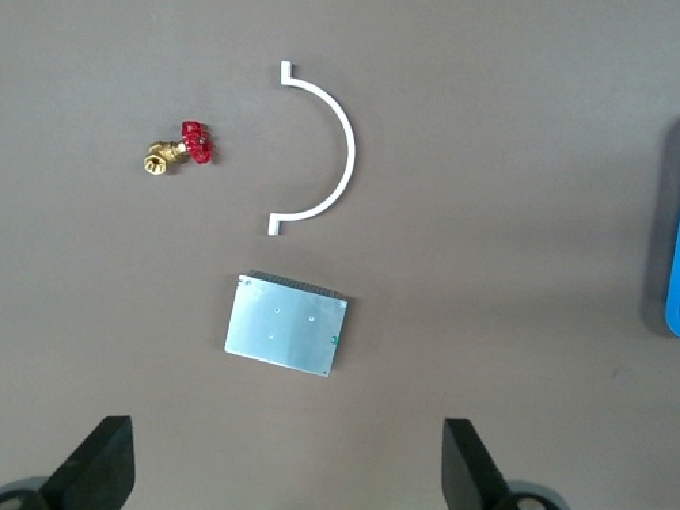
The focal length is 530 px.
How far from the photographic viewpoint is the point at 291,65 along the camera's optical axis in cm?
60.2

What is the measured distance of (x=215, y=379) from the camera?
67.9 centimetres

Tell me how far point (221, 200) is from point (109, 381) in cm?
28.9

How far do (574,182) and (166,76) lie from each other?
19.46 inches

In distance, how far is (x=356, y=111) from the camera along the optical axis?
2.004ft

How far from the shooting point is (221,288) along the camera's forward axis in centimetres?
65.6

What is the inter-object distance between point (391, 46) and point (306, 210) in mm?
212

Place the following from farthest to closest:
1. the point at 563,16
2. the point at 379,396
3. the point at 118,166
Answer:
1. the point at 379,396
2. the point at 118,166
3. the point at 563,16

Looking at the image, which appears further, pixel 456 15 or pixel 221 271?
pixel 221 271

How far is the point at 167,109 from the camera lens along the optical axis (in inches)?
24.26

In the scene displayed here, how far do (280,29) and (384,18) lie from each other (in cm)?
11.9

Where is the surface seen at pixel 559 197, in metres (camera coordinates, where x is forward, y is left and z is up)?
(0.622, -0.257, 0.068)

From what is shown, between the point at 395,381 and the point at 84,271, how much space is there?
0.420 m

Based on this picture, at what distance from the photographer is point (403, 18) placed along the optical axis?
590 mm

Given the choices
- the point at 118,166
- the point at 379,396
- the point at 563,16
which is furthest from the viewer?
the point at 379,396

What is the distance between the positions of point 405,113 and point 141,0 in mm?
332

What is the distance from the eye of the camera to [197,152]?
0.586m

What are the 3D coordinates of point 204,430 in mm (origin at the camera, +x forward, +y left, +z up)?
(693, 180, -233)

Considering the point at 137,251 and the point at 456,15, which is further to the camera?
the point at 137,251

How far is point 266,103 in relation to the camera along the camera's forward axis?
2.008 ft

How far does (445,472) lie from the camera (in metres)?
0.149

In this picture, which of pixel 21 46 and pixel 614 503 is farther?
pixel 614 503

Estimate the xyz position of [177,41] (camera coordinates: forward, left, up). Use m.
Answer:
(0.601, 0.190, 0.249)
